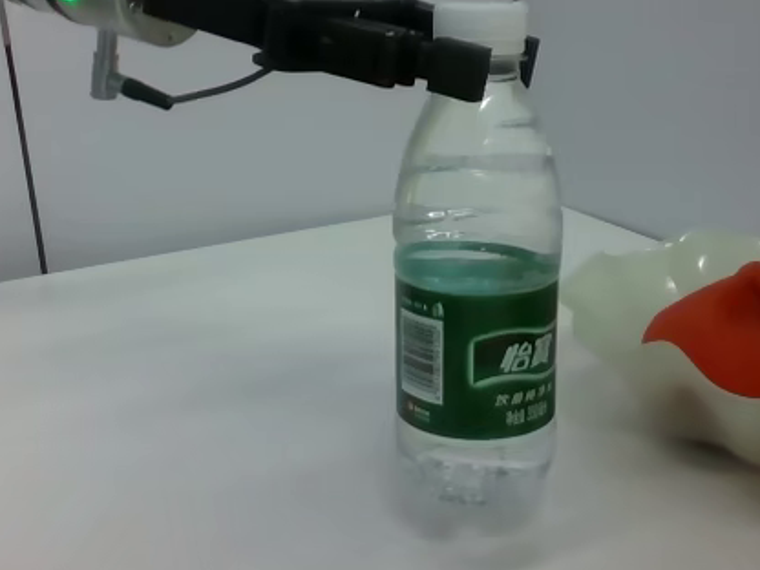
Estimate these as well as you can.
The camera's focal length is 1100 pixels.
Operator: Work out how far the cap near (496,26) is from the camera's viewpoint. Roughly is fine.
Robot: Around 38 cm.
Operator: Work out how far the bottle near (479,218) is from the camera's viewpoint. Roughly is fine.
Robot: Around 39 cm.
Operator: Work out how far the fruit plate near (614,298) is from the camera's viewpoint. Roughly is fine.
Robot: Around 56 cm.
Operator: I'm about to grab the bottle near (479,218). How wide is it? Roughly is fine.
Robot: Around 6 cm.
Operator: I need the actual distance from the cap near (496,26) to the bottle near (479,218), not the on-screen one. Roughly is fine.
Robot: Around 7 cm.
